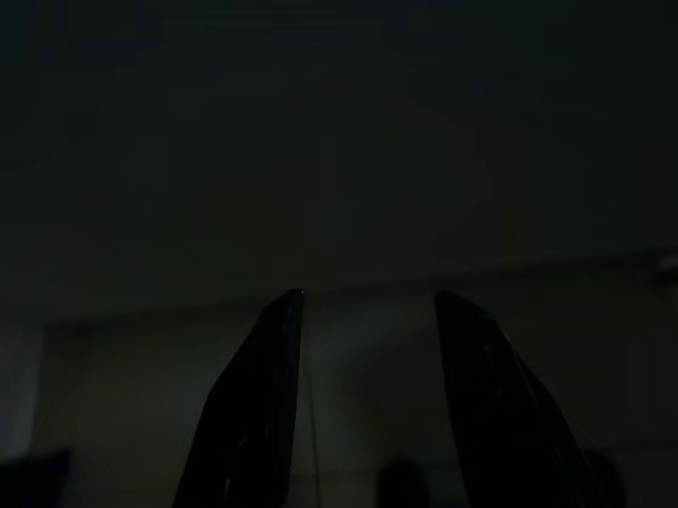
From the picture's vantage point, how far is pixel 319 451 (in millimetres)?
633

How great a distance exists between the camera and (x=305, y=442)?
0.641 metres
